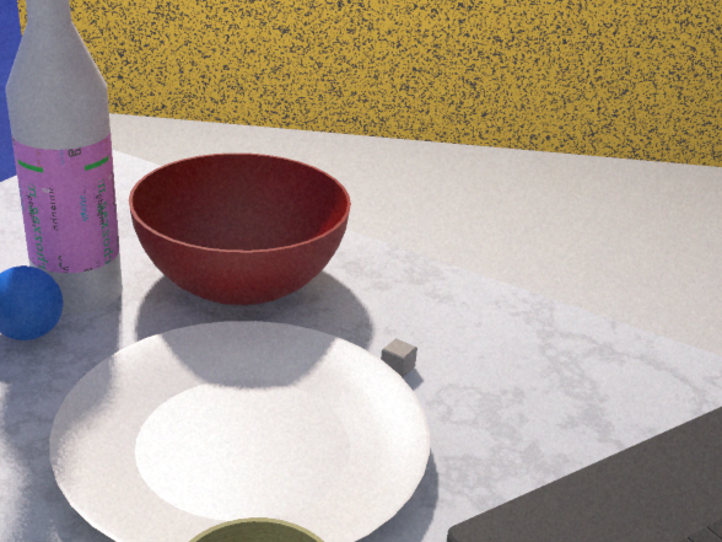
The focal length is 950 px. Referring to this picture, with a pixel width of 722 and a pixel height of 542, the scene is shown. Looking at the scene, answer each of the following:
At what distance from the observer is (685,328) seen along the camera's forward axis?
7.824ft

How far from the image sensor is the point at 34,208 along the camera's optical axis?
764 mm

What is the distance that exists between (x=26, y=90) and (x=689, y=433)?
21.92 inches

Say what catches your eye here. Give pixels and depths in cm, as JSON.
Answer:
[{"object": "plate", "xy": [238, 436], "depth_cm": 68.3}, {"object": "bowl", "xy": [240, 220], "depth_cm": 92.3}, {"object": "bottle", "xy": [63, 141], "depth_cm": 73.3}]

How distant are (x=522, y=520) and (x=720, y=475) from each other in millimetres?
158

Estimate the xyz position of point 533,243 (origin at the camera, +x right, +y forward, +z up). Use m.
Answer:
(0.489, 2.715, 0.076)

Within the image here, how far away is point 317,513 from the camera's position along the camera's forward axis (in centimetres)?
61.8

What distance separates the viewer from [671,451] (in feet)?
2.262

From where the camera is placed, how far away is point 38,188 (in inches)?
29.63

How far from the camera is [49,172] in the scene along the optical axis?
74.4cm

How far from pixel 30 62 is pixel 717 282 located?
7.385 feet

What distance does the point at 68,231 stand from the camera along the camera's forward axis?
0.771 metres

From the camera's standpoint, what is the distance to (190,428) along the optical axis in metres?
0.687

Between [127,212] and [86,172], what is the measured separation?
22.2cm

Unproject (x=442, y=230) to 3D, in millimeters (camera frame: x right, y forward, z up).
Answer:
(234, 2748, 116)
